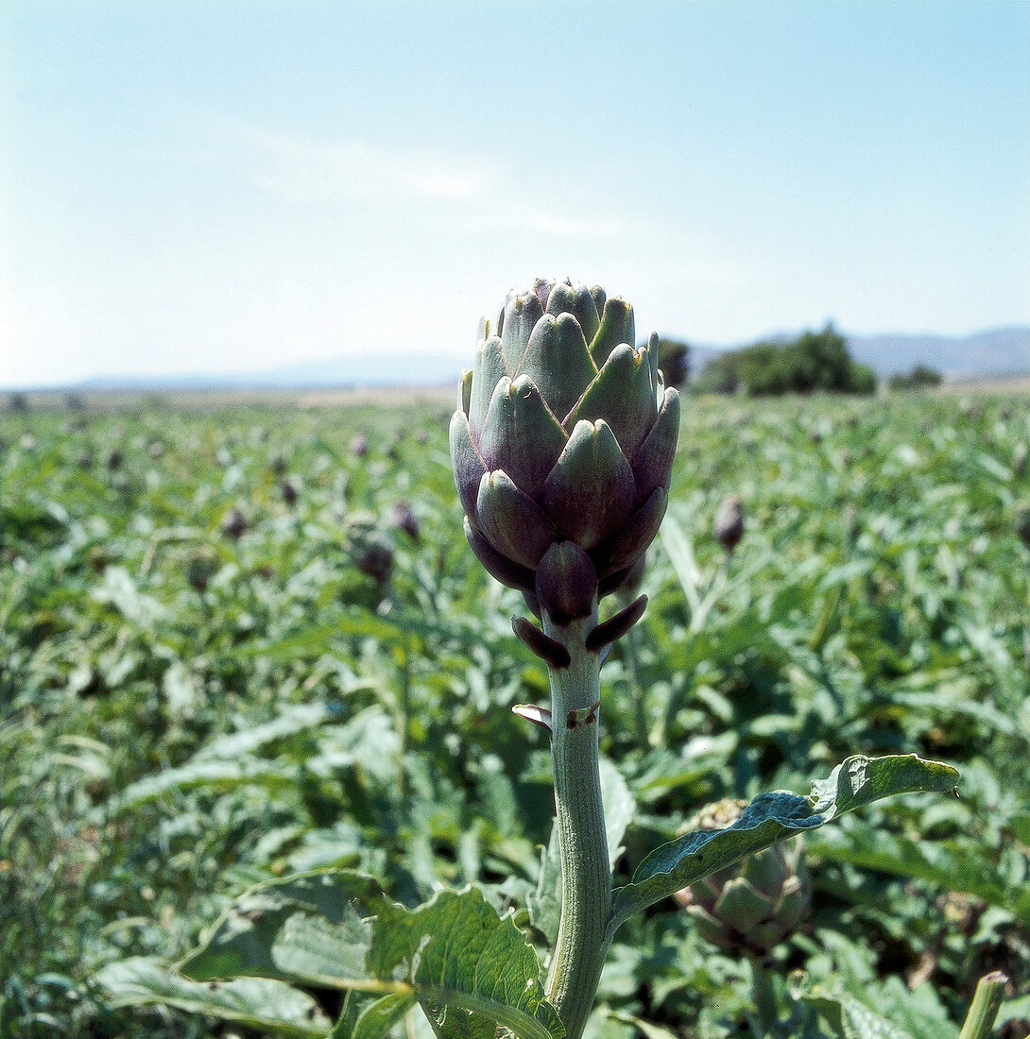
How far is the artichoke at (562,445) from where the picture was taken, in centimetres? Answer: Its depth is about 38.3 centimetres.
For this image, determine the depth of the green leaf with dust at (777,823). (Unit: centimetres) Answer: Estimated at 36.3 centimetres.
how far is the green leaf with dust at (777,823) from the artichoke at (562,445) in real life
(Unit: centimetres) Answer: Straight line: 13.8 centimetres.
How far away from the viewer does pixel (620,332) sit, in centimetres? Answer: Somewhere near 39.5 centimetres.
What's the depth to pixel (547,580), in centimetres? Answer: Around 38.5 centimetres.
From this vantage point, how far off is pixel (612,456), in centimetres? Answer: Depth: 37.4 centimetres.
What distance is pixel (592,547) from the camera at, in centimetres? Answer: It's roughly 38.9 centimetres from the lens.
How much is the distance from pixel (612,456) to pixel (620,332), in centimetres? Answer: Around 4.8 centimetres.
